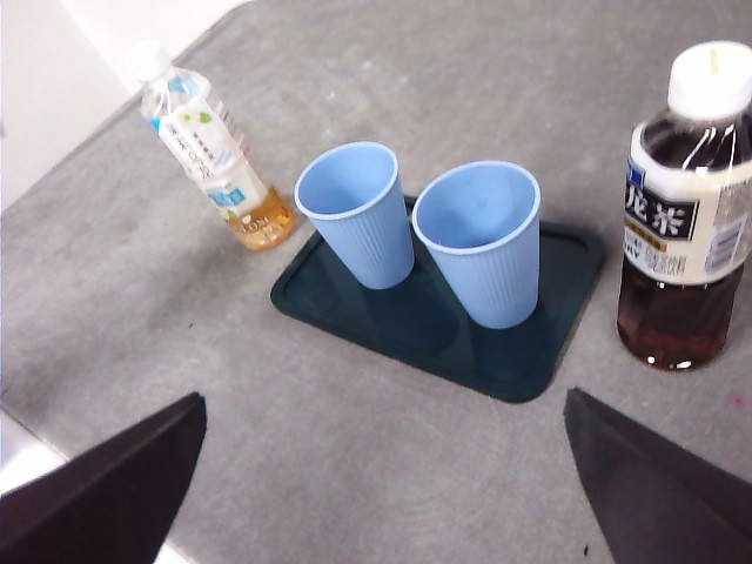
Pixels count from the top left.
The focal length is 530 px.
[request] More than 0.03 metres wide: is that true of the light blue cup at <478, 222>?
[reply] yes
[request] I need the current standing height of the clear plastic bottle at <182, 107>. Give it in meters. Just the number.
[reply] 0.21
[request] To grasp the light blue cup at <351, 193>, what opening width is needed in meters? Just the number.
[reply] 0.07
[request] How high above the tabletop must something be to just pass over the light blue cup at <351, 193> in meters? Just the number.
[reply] 0.11
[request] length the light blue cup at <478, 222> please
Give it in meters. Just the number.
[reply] 0.12
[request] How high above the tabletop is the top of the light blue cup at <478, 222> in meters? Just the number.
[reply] 0.11
